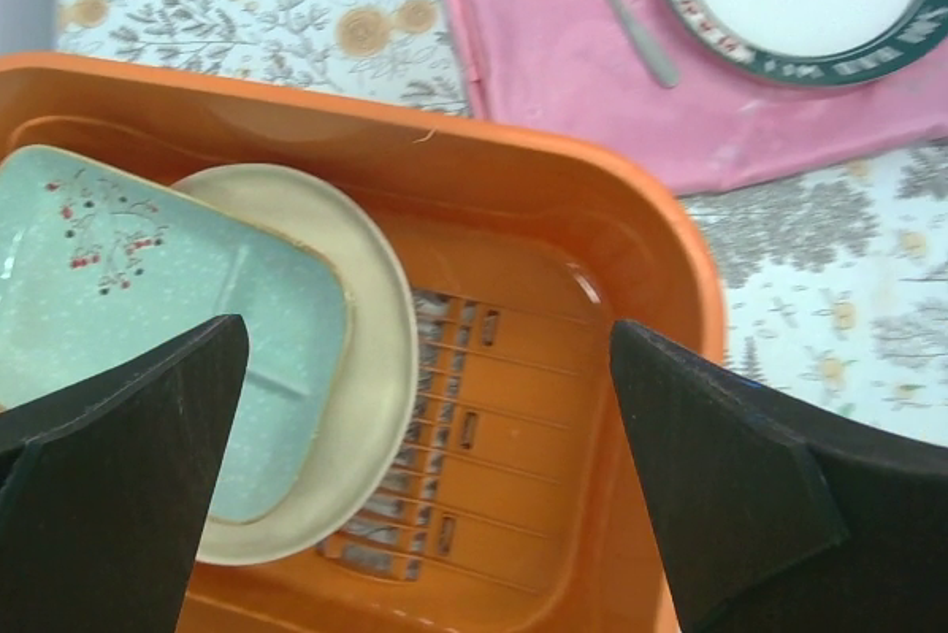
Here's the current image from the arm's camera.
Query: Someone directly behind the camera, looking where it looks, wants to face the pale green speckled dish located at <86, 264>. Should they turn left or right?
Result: left
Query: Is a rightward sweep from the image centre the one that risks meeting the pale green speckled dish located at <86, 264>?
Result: no
